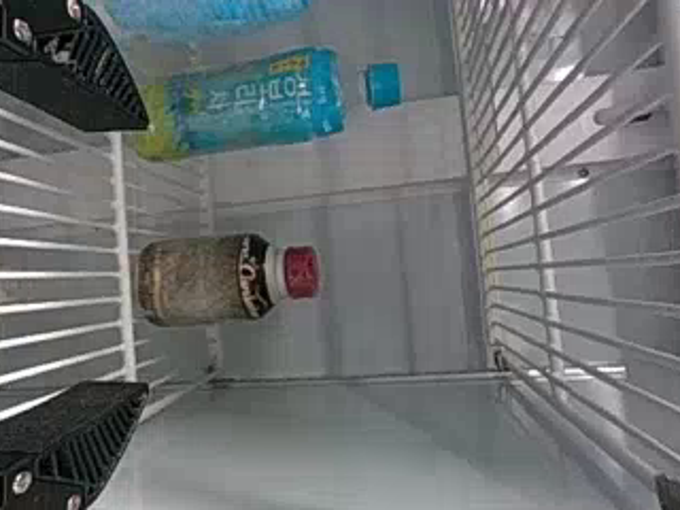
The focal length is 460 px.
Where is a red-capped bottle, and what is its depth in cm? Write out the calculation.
Position in the image: (205, 279)
Edge pixels: (138, 285), (320, 271)
Size in pixels = √((320 − 138)² + (285 − 271)²) = 183 px
True size ≈ 13.2 cm
Depth = focal length × true size / size in pixels = 460 × 13.2 / 183 = 33.2 cm
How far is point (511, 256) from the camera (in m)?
0.450
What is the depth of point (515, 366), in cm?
39.2
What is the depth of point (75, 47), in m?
0.127
